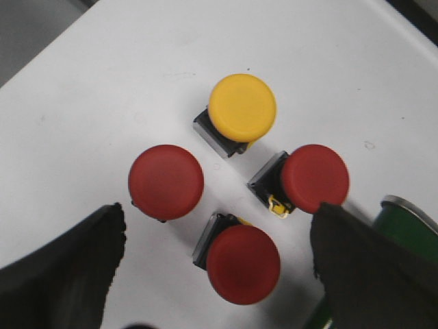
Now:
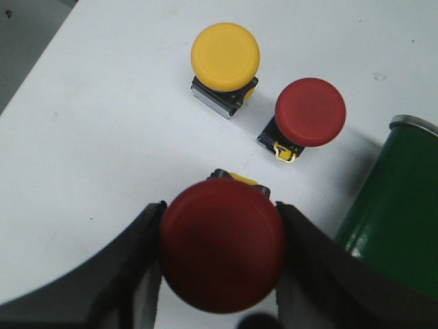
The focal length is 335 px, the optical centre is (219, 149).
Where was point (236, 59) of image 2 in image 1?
[254, 113]
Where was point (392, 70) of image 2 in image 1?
[382, 141]
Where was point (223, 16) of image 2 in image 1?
[235, 55]
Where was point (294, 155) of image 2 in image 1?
[287, 211]
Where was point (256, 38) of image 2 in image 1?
hidden
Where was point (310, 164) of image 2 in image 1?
[294, 218]
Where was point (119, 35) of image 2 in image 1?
[127, 51]
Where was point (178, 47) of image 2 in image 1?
[186, 76]
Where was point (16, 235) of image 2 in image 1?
out of view
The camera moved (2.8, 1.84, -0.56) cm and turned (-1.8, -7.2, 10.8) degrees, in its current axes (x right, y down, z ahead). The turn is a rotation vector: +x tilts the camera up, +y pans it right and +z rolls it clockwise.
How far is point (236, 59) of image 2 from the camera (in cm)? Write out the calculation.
In image 1: (254, 113)
Lens distortion: small
With the camera's turn undone = (254, 113) rotated by (1.8, 7.2, -10.8) degrees = (289, 91)
Shift in x = 289 - 236 = 53 px
Pixels from centre = 289 - 219 = 70 px
Depth = (focal length * move right - pixels from centre * move ahead) / shift = (335 * 2.8 - 70 * (-0.56)) / 53 = (938 - (-39.2)) / 53 = 977.2 / 53 = 18.4 cm
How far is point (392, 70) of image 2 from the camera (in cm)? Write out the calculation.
In image 1: (382, 141)
Lens distortion: small
With the camera's turn undone = (382, 141) rotated by (1.8, 7.2, -10.8) degrees = (432, 93)
Shift in x = 432 - 392 = 40 px
Pixels from centre = 432 - 219 = 213 px
Depth = (focal length * move right - pixels from centre * move ahead) / shift = (335 * 2.8 - 213 * (-0.56)) / 40 = (938 - (-119.28)) / 40 = 1057.28 / 40 = 26.4 cm
